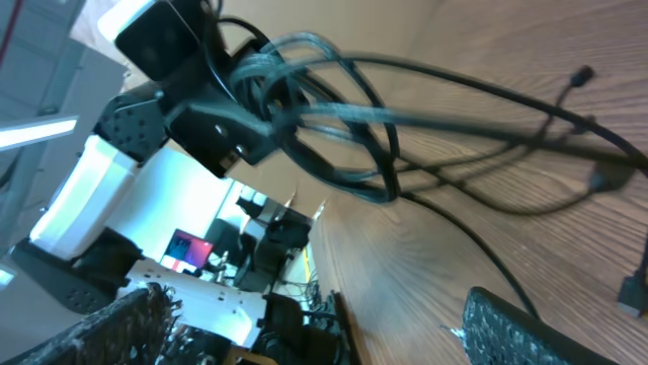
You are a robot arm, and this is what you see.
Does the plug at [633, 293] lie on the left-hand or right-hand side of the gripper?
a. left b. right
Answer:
b.
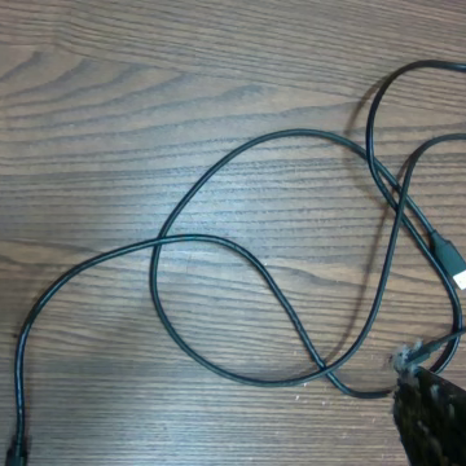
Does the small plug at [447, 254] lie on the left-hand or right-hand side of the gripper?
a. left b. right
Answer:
b.
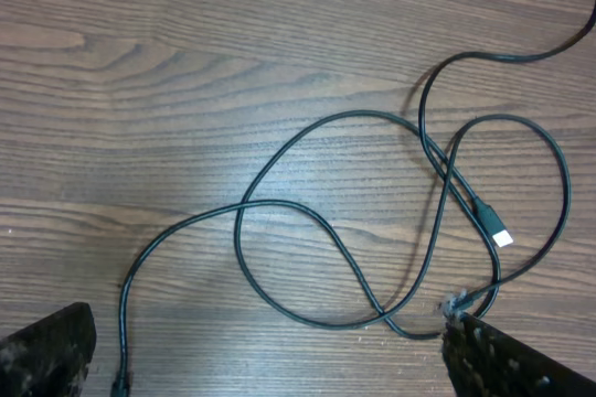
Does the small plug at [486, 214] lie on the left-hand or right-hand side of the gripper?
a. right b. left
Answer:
a.
